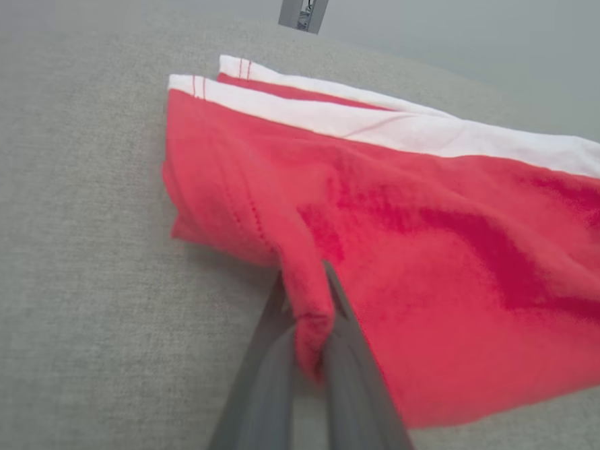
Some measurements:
Do you think the surface at x=90, y=285 or the surface at x=454, y=215 is closer to the camera?

The surface at x=90, y=285

How far from the camera would you say the surface at x=559, y=438 is?

12.8 centimetres

Distance of the surface at x=145, y=409 from the lens?

9.8 centimetres

Guess how far the surface at x=123, y=174 is from the lens.

14.2 centimetres

Tell me how far into the scene the surface at x=458, y=303 sits, measured from the camera.

13.2 centimetres

depth from camera for the surface at x=493, y=270

14.3 centimetres

How far from the surface at x=145, y=409 is the surface at x=559, y=438?

16.8 centimetres

